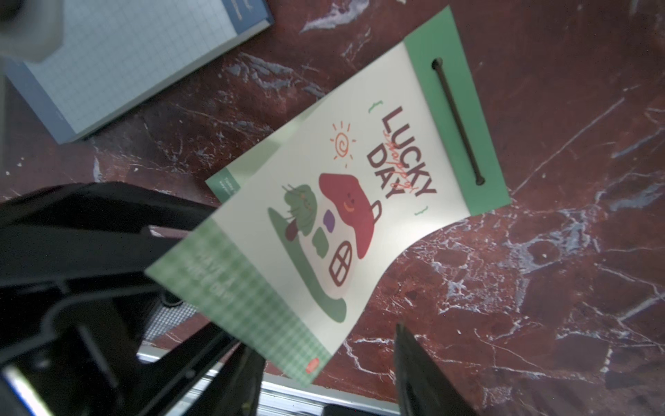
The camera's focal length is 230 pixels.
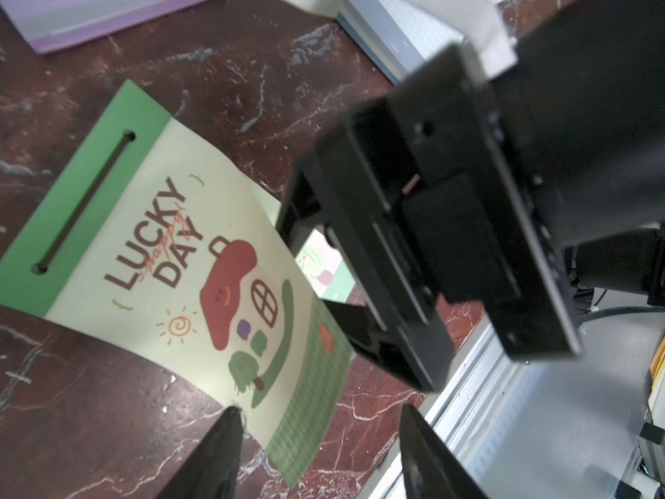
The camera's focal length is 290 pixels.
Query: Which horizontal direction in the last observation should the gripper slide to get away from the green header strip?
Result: right
